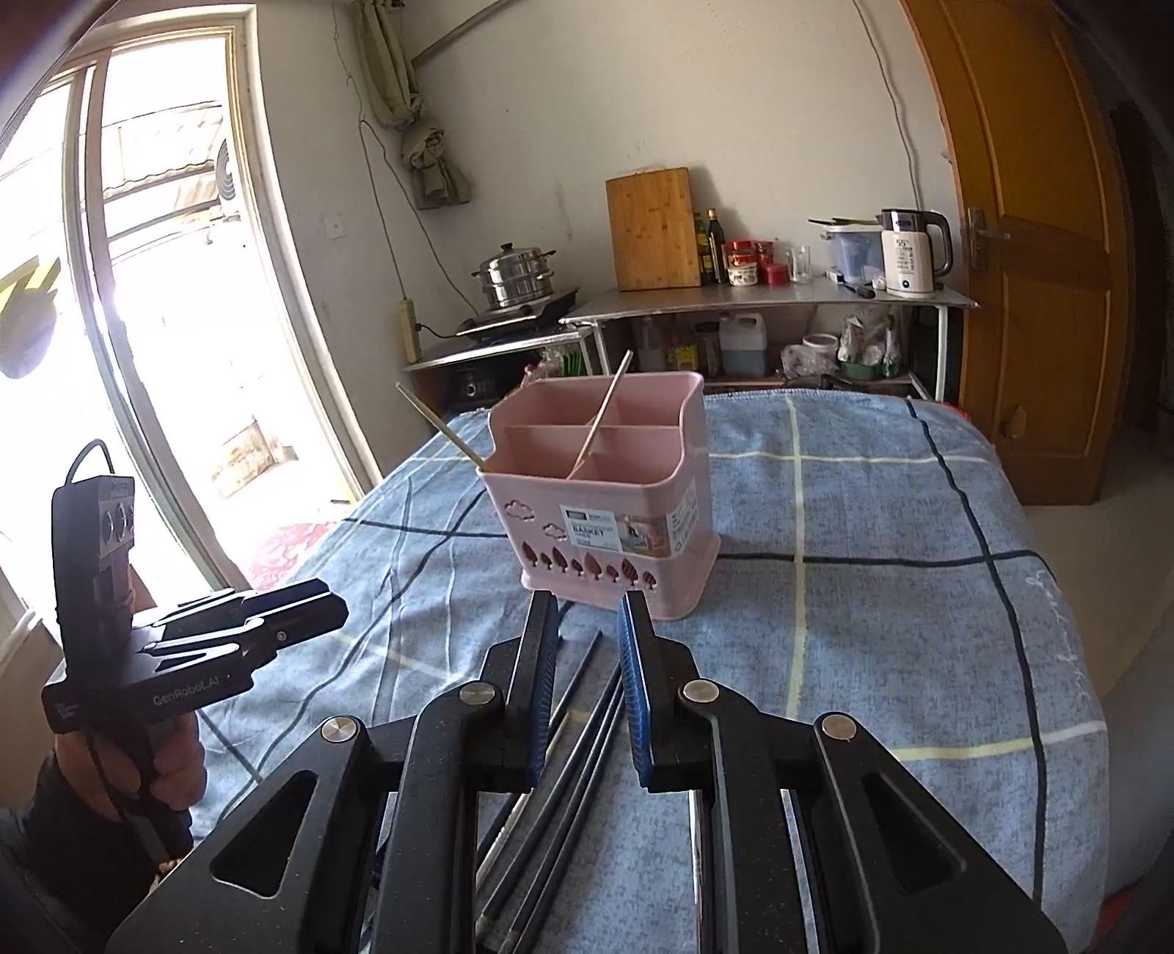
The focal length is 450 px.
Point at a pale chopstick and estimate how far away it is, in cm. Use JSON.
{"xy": [601, 419], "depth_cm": 28.6}
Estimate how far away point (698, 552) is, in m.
0.31
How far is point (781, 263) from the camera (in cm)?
127.3
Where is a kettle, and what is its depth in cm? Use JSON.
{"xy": [910, 273], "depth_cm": 80.7}
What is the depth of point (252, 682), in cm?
13.6
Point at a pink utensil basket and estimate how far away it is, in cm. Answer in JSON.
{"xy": [629, 521], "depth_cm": 26.4}
